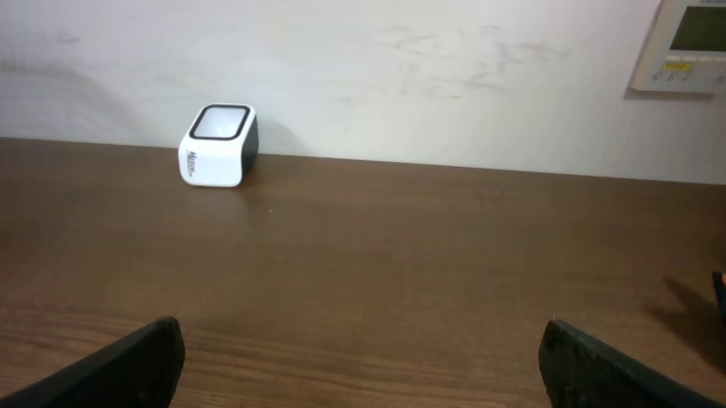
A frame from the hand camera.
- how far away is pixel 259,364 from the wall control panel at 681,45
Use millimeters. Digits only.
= 655
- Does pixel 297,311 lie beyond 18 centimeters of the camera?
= Yes
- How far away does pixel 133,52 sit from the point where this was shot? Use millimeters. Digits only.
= 589
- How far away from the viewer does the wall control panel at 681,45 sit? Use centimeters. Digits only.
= 49.9
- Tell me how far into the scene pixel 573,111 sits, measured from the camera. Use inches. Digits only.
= 22.2
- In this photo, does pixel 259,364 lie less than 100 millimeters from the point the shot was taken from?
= No
